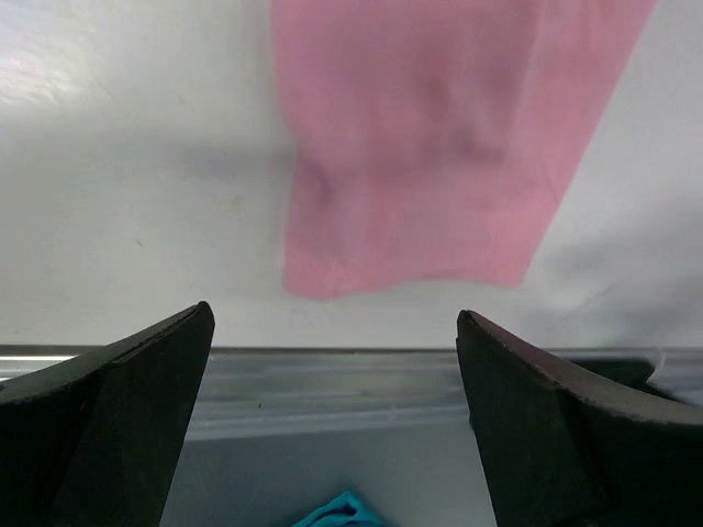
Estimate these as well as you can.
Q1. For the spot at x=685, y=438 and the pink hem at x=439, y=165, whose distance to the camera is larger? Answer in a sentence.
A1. Ranking the spot at x=685, y=438 and the pink hem at x=439, y=165 by depth, the farther comes out as the pink hem at x=439, y=165.

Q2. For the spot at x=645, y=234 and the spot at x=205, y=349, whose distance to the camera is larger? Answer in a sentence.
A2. Ranking the spot at x=645, y=234 and the spot at x=205, y=349 by depth, the farther comes out as the spot at x=645, y=234.

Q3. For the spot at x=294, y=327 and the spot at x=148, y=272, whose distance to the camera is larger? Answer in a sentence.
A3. Ranking the spot at x=294, y=327 and the spot at x=148, y=272 by depth, the farther comes out as the spot at x=294, y=327.

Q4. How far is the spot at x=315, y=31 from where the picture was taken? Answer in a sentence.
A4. Seen from the camera, the spot at x=315, y=31 lies at a depth of 19.7cm.

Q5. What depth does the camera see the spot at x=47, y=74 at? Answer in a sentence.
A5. The estimated depth of the spot at x=47, y=74 from the camera is 18.0cm.

